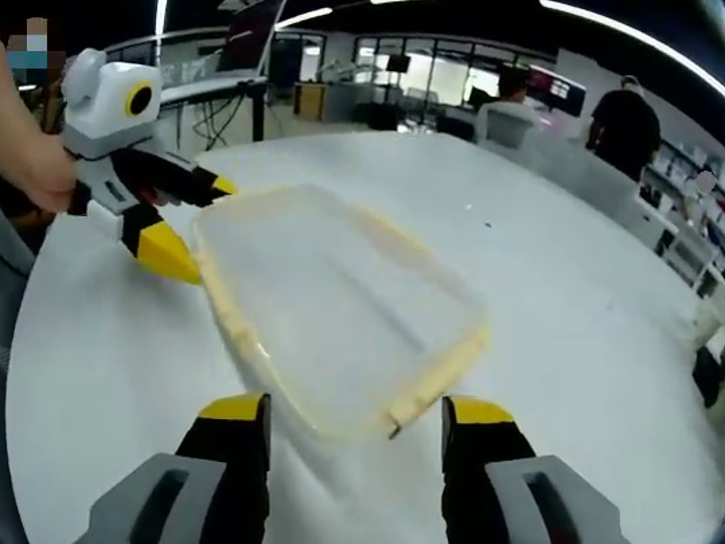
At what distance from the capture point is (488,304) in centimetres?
23.7

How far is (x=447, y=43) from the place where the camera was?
413.0 centimetres

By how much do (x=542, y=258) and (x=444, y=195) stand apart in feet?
0.598

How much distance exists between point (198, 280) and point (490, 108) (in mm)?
2210

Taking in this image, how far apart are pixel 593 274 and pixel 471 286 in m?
0.244

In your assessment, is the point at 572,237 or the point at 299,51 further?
the point at 299,51

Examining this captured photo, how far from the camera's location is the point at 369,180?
1.411 ft

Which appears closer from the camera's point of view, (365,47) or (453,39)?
(453,39)

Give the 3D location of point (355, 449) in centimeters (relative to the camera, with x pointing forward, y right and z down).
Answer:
(13.3, -0.3, 9.6)

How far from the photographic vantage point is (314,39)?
14.100 feet

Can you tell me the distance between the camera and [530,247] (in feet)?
1.105

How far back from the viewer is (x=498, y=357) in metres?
0.192

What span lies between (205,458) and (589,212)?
0.859 metres

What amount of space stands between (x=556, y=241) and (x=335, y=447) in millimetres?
424

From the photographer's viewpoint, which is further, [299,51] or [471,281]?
[299,51]

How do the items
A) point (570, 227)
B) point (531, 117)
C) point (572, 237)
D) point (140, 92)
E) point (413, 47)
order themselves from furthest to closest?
point (413, 47) > point (531, 117) > point (570, 227) > point (572, 237) > point (140, 92)

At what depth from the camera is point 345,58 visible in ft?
15.385

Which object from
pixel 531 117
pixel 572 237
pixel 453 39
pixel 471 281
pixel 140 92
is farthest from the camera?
pixel 453 39

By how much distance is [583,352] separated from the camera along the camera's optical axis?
0.658 feet

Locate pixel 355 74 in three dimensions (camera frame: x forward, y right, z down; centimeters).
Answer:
(458.9, -9.7, -385.7)

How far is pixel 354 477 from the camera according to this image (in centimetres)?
12.0

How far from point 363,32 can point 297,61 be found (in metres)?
1.562

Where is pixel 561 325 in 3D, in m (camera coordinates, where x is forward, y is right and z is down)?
(0.227, 0.196, 0.052)
